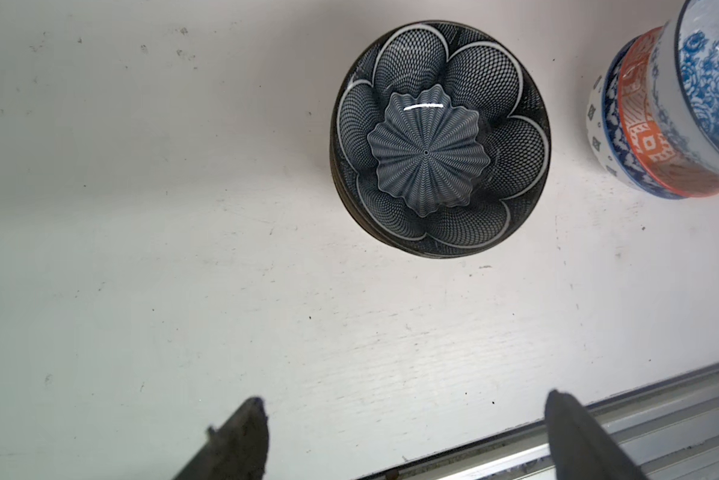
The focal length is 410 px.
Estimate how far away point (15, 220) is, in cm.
24.6
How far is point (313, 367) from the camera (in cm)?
27.9
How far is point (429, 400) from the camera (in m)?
0.296
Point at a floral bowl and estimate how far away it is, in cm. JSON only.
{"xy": [441, 140], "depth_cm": 24.9}
